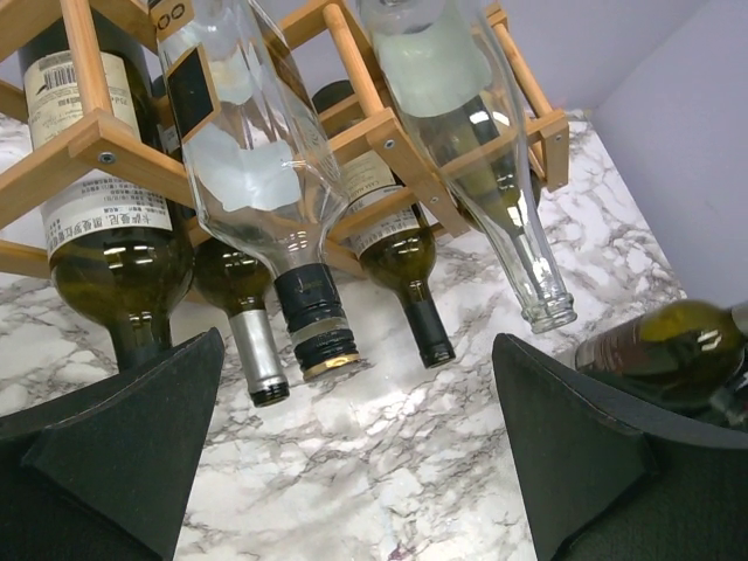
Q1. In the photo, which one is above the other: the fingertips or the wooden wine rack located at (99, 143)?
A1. The wooden wine rack located at (99, 143) appears above the fingertips in the photo.

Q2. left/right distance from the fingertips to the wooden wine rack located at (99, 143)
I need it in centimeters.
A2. I'd say 11 cm left.

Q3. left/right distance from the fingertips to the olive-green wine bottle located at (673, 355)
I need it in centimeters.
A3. I'd say 25 cm right.

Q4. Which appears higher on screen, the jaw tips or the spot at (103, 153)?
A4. In the picture, the spot at (103, 153) appears higher than the jaw tips.

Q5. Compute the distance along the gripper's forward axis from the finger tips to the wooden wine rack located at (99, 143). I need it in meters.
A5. 0.09 m ahead.

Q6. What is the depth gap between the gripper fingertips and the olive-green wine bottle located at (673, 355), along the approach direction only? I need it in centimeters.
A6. 12 cm ahead.

